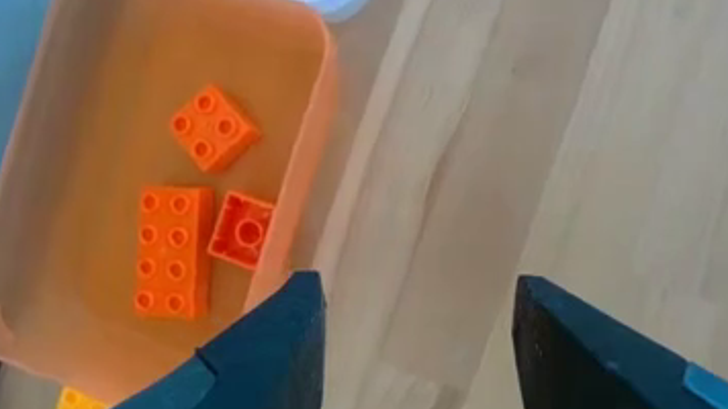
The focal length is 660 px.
need width of the orange block located at (215, 131)
I need it in cm. Roughly is fine.
3 cm
Length of the straight line joining the orange tub located at (160, 31) and the orange block located at (215, 131) (cm)? Roughly is fine.
7 cm
